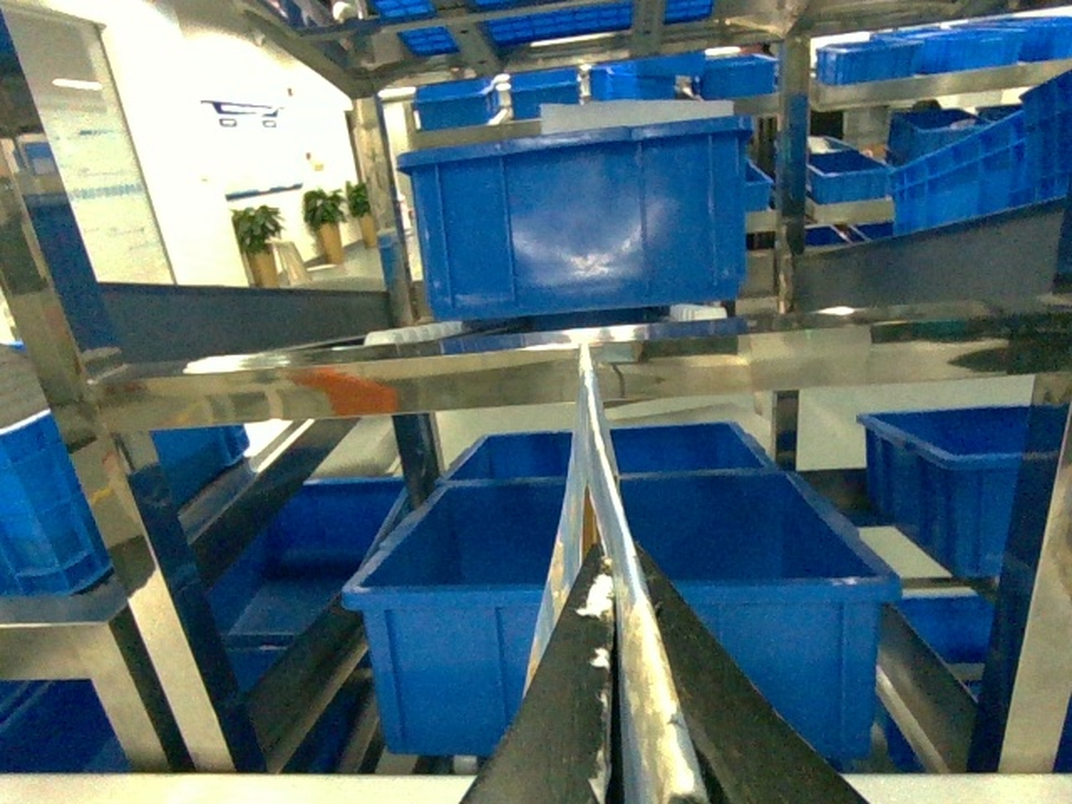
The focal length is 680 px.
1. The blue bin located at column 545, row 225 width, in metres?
0.17m
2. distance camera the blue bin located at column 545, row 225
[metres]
0.68m
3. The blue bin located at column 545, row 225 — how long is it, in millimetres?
325mm
